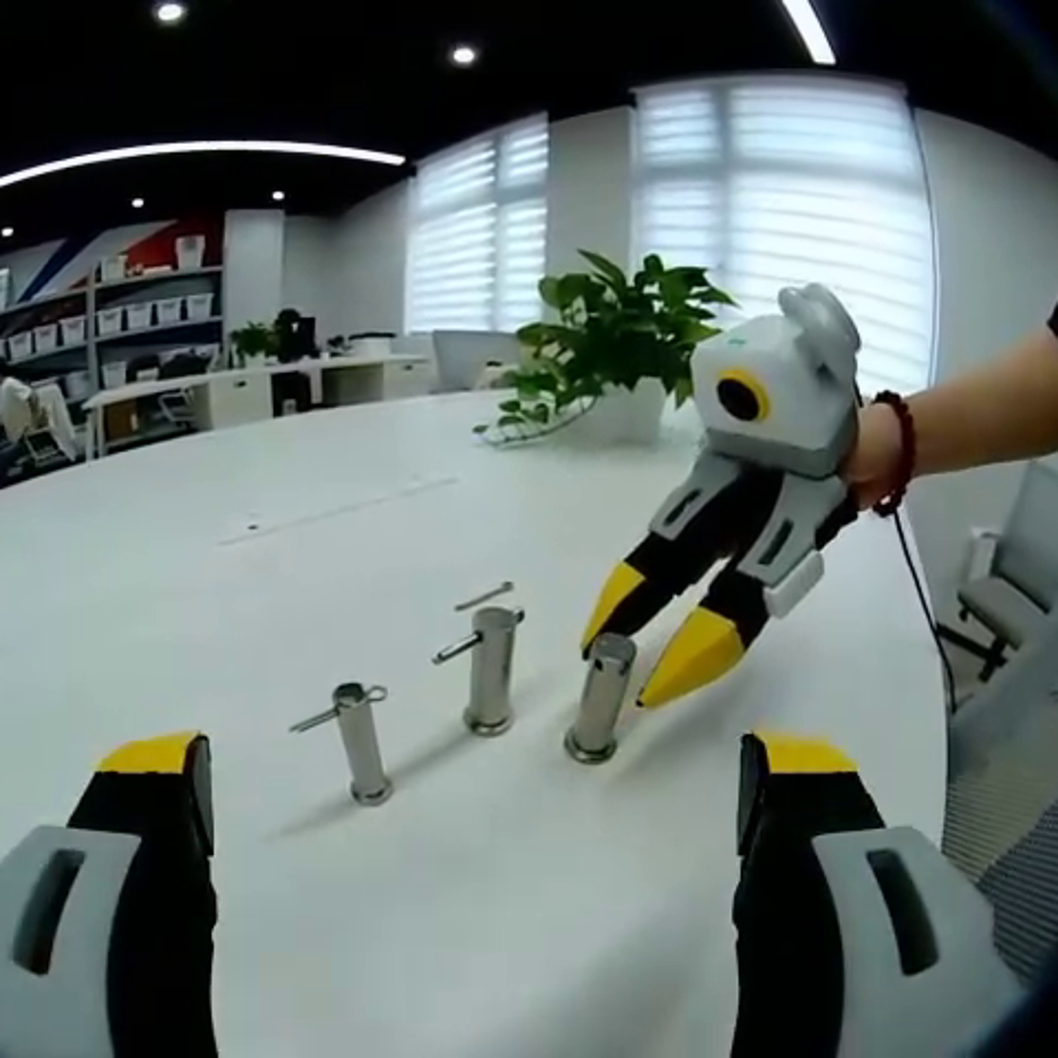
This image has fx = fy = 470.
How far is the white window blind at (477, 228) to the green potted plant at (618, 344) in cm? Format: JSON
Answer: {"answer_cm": 337.8}
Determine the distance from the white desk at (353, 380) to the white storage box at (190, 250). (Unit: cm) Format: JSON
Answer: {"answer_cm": 283.5}
